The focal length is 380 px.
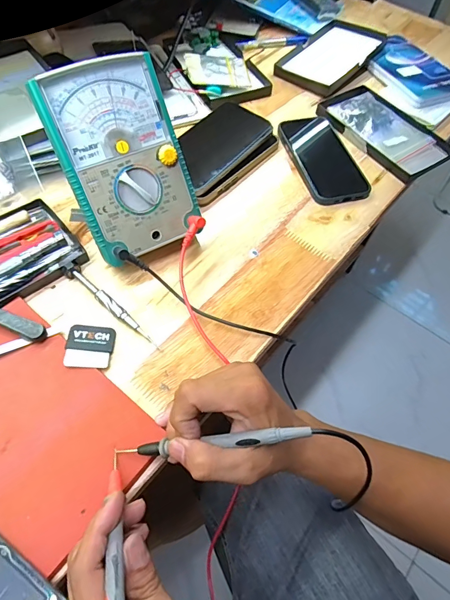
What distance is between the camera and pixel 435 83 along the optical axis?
59.6cm

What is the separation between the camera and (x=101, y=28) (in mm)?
613

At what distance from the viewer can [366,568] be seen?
0.405m

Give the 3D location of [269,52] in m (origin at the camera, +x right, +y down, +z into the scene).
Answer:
(0.075, -0.415, 0.643)

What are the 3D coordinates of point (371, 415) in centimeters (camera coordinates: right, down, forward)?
(43.2, 34.1, 113.2)

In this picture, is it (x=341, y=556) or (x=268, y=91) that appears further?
(x=268, y=91)

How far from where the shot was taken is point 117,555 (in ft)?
0.752

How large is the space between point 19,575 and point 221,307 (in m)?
0.250

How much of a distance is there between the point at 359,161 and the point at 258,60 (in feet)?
0.897

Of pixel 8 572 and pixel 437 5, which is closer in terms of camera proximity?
pixel 8 572

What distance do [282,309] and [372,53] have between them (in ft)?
1.704

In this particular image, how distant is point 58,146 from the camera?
324 millimetres

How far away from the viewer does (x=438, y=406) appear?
114.4cm

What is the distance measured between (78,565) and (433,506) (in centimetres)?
26.9

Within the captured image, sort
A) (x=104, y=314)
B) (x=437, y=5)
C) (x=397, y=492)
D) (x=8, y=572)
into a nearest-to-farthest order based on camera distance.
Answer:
(x=8, y=572) → (x=397, y=492) → (x=104, y=314) → (x=437, y=5)

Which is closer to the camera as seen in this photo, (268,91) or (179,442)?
(179,442)

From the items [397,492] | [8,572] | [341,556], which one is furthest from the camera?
[341,556]

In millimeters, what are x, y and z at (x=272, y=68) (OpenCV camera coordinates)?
(76, -372, 616)

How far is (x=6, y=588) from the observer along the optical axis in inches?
9.69

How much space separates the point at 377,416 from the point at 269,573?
82.5 centimetres

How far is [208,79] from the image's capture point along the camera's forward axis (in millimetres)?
551

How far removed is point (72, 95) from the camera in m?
0.321

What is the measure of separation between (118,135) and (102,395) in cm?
22.9
